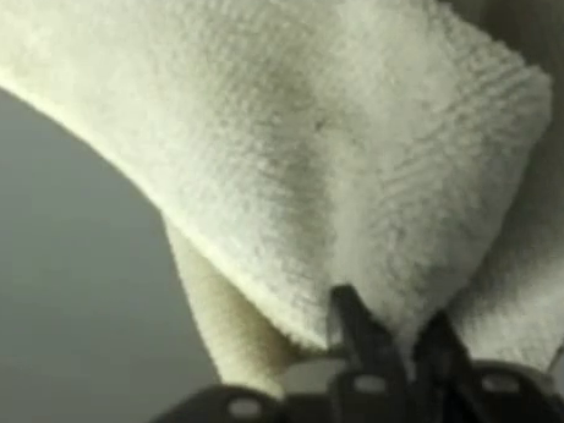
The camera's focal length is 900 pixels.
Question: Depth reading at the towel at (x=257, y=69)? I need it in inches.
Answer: 6.1 inches

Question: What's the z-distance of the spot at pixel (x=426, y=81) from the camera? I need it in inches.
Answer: 5.8 inches

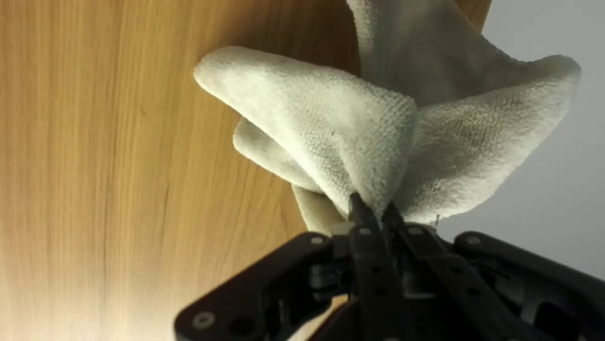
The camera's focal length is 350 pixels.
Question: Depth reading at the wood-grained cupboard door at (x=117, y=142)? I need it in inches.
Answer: 9.8 inches

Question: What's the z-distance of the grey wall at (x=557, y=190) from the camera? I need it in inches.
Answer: 26.3 inches

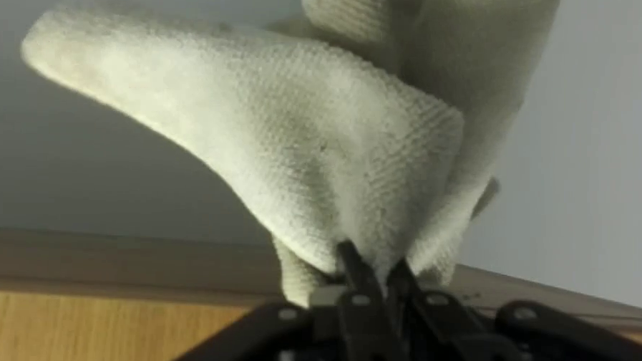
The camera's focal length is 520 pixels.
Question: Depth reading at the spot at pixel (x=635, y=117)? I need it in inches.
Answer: 22.6 inches

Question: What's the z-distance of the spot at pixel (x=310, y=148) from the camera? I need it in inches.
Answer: 6.1 inches

